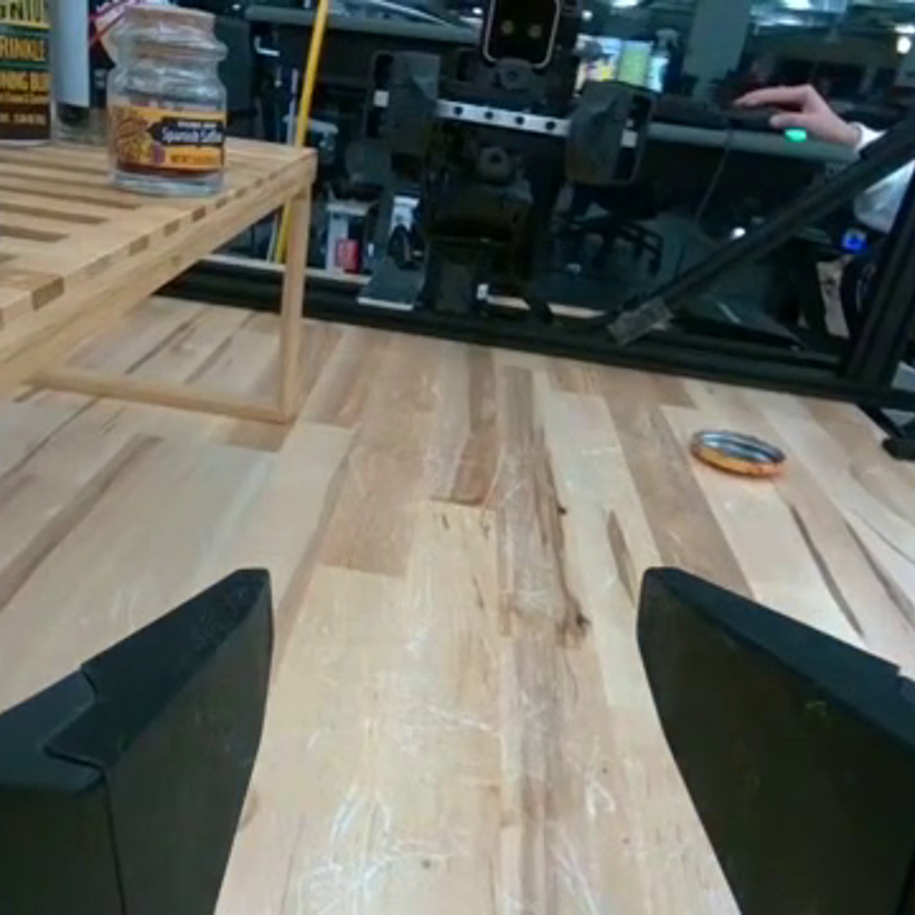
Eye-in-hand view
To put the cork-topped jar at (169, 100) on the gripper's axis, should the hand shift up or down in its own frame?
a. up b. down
a
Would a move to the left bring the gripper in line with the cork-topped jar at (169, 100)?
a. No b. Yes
b
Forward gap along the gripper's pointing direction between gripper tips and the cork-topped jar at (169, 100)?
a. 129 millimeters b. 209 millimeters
b
